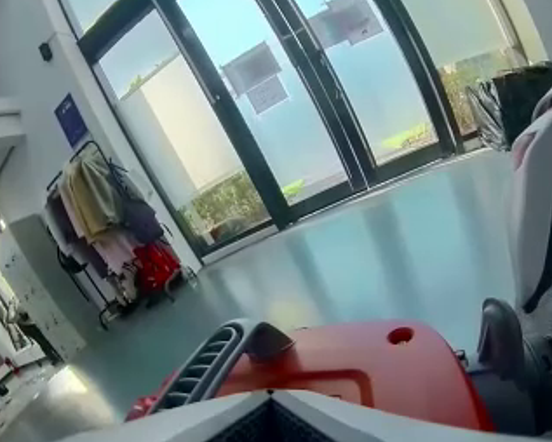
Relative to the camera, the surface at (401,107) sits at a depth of 1.99 metres.
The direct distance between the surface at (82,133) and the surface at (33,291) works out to 1.88 metres.
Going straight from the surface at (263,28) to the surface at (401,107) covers 1.27 metres.
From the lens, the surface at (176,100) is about 2.29 metres away.
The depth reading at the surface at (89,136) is 2.15 metres.
